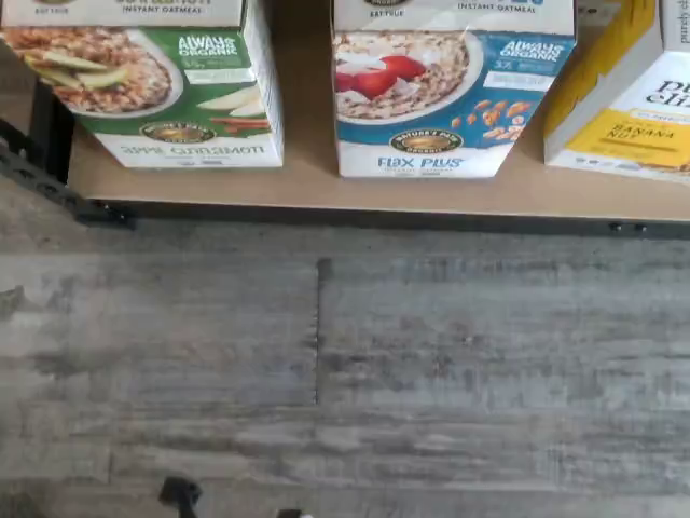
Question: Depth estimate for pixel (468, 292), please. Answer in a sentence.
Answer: Its depth is about 0.594 m.

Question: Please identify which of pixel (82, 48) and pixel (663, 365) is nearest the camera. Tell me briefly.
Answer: Looks like pixel (82, 48).

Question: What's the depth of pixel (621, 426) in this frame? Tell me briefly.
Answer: Around 0.576 m.

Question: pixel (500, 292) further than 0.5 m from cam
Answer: Yes.

